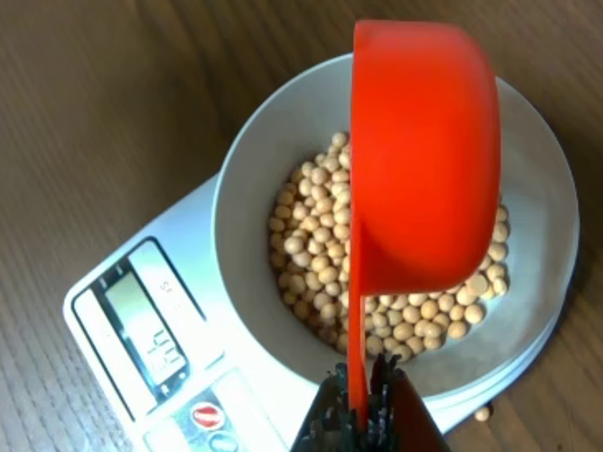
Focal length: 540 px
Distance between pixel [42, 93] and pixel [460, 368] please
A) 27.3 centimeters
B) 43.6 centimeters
A
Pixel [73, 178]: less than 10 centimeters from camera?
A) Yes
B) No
B
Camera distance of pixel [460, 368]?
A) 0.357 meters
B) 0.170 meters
B
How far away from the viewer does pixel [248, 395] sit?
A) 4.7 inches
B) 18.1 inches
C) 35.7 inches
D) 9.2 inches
D
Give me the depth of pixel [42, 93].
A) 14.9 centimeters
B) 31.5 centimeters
B
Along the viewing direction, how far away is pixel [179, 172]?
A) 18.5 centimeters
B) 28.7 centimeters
B
